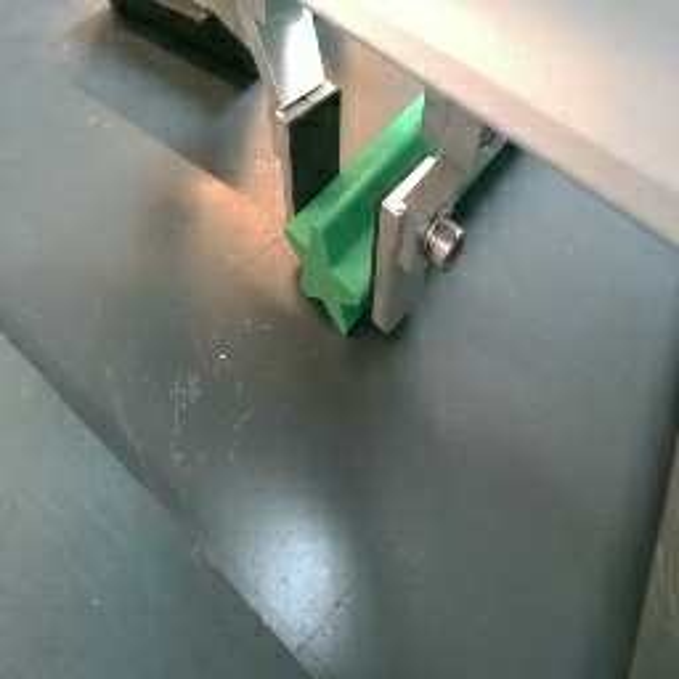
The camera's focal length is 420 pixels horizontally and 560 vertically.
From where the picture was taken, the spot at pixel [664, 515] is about 0.110 m away.
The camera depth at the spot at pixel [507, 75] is 0.065 m.
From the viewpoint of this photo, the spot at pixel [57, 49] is 0.236 m away.
